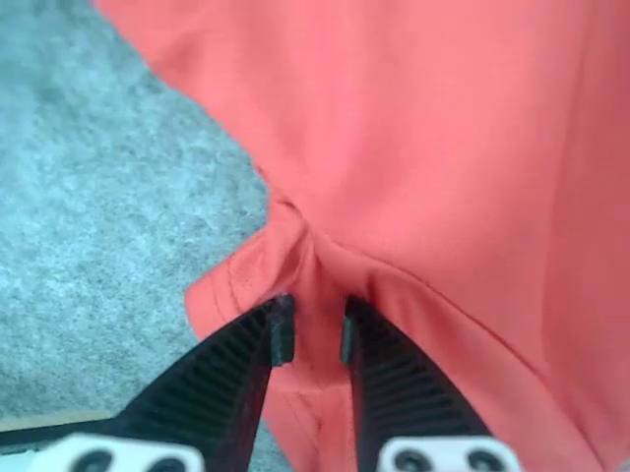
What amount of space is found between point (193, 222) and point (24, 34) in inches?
2.32

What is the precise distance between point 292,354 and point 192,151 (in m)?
0.06

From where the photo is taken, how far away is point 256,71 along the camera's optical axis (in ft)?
0.33

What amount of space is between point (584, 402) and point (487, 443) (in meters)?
0.08

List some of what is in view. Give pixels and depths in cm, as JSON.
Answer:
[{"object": "red shirt", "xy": [413, 147], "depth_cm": 10.8}]

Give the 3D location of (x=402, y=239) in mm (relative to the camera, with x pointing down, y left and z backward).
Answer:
(1, -20, -114)

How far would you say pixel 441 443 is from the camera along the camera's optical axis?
76 millimetres

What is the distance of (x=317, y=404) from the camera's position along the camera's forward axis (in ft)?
0.48

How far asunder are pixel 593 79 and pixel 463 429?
83 millimetres

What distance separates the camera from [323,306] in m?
0.13

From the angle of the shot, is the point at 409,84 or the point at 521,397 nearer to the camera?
the point at 409,84

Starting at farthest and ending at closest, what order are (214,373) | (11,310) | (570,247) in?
(11,310) → (570,247) → (214,373)

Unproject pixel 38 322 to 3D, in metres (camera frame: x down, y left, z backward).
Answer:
(0.027, 0.091, -0.141)

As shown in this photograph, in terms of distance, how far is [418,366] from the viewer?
9.9cm

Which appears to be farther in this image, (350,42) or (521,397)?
(521,397)

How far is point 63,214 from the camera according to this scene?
0.12 metres

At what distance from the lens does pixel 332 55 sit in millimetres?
100

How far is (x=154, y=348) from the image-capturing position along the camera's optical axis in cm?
14.4
